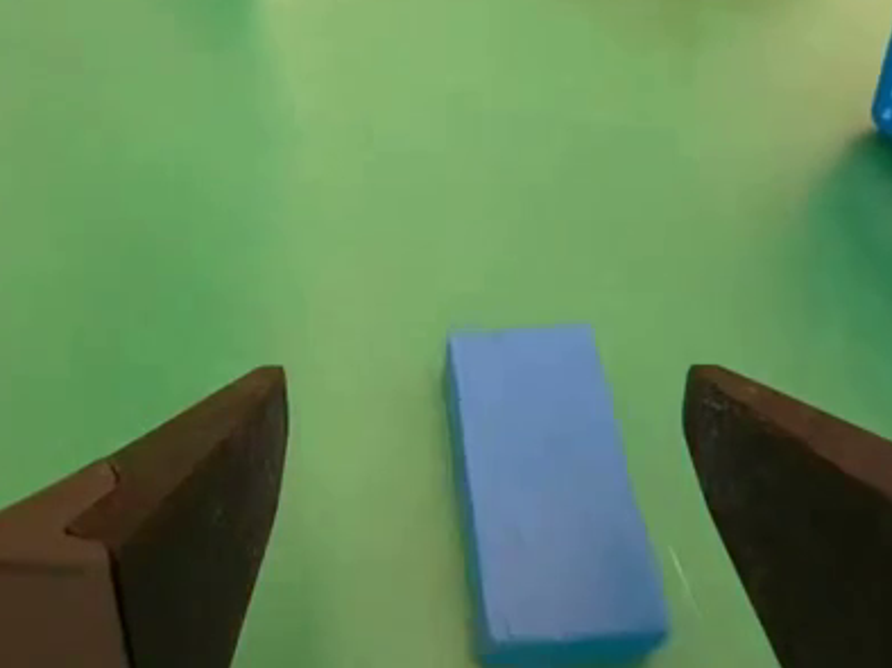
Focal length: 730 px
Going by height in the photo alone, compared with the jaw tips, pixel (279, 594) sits lower.
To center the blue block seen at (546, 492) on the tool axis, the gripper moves 13 millimeters right and 26 millimeters down.
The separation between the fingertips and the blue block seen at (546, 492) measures 31 millimeters.
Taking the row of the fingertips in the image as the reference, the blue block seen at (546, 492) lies below it.
